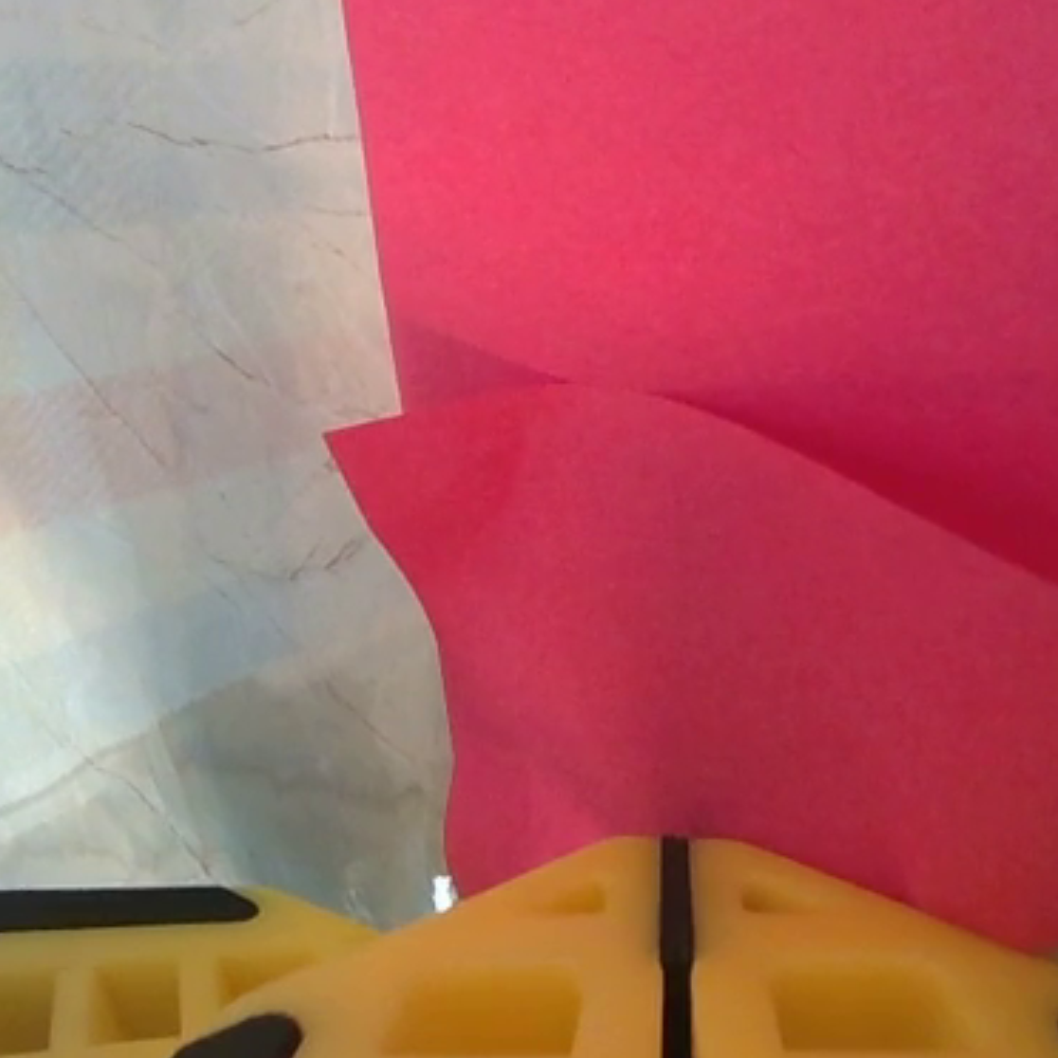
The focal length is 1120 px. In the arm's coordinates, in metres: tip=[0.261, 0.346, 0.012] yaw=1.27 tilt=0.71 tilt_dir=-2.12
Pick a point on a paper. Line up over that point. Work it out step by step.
Paper: pixel (988, 217)
Where the gripper would land: (692, 883)
Gap right in the picture ≈ 0.022 m
Gap up in the picture ≈ 0.056 m
Picture right, in the arm's axes = (cos(yaw), sin(yaw)) = (cos(1.27), sin(1.27)) = (0.296, 0.955)
Picture up, in the arm's axes = (-sin(yaw), cos(yaw)) = (-0.955, 0.296)
Move = gap right · picture right + gap up · picture up = 0.022 · (0.296, 0.955) + 0.056 · (-0.955, 0.296) = (-0.047, 0.038) m
New position = tip + move = (0.261, 0.346) + (-0.047, 0.038) = (0.214, 0.384) m
Distance to move = √((-0.047)² + 0.038²) = 0.060 m
Lined up before moving (within 0.02 m)? 0.060 ≥ 0.02, so no
